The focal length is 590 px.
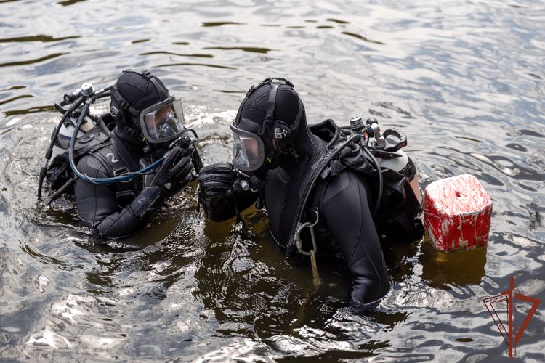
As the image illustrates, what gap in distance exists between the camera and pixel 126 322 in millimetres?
3889

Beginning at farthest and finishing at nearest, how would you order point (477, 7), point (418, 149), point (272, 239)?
point (477, 7), point (418, 149), point (272, 239)

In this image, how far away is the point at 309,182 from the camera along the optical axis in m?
3.63

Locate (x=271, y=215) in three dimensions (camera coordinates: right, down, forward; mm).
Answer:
(-8, 243, 4160)

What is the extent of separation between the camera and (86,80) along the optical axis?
737cm

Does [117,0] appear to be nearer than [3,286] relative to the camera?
No

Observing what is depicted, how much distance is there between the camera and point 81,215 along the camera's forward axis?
458cm

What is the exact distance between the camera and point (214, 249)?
4.55m

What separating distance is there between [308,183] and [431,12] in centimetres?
665

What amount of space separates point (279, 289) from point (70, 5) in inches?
291

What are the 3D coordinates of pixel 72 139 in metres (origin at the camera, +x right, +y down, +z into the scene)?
(-1.53, -0.32, 4.52)

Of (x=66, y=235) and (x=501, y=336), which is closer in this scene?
(x=501, y=336)

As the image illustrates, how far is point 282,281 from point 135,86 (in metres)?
1.84

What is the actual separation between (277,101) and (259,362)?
1583 millimetres

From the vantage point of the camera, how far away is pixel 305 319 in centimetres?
385

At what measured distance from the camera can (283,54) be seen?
8070mm

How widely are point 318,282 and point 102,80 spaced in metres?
4.57

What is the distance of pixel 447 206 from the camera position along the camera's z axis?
3879 mm

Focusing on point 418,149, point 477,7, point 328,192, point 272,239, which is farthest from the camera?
point 477,7

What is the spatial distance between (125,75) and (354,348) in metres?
2.65

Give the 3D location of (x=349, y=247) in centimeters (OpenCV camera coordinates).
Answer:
(46, 39, 354)

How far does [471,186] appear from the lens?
158 inches

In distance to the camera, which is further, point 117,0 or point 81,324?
point 117,0
